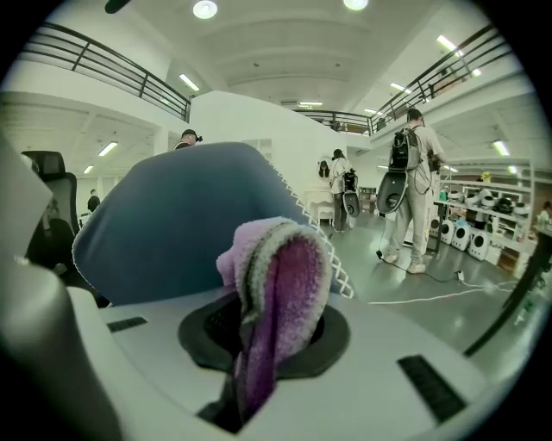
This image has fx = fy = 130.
From the lens, the surface at [267, 131] is about 243 cm away.
The range from the camera to the surface at [326, 141] is 243 cm.
The surface at [193, 122] is at a depth of 254 cm.
In this image, the depth of the surface at [359, 127] is roughly 364 cm.
